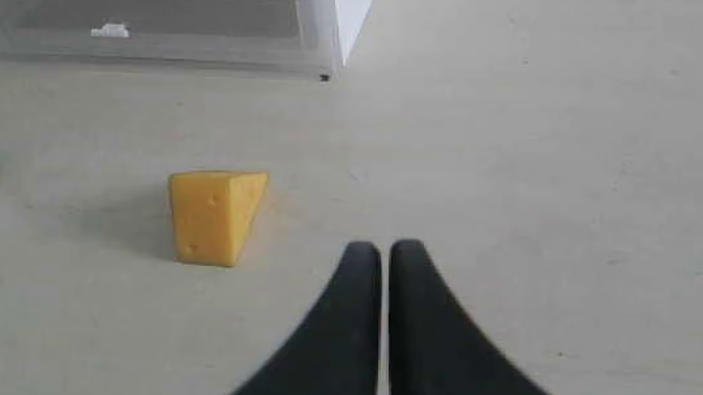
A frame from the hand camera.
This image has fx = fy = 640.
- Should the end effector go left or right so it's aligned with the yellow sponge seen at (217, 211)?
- Left.
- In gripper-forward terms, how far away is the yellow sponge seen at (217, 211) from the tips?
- About 19.8 centimetres.
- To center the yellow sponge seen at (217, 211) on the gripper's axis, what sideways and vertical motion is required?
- 8.8 centimetres to the left, 9.4 centimetres down.
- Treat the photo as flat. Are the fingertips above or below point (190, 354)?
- Above.
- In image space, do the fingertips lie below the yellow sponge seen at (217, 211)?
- Yes.
